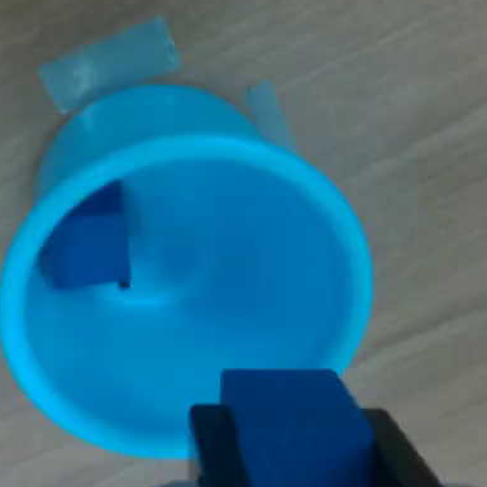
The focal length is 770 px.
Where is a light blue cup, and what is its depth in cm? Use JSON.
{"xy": [251, 258], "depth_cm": 26.1}
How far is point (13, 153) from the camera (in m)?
0.26
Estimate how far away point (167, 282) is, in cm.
28.2
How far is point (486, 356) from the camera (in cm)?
31.7
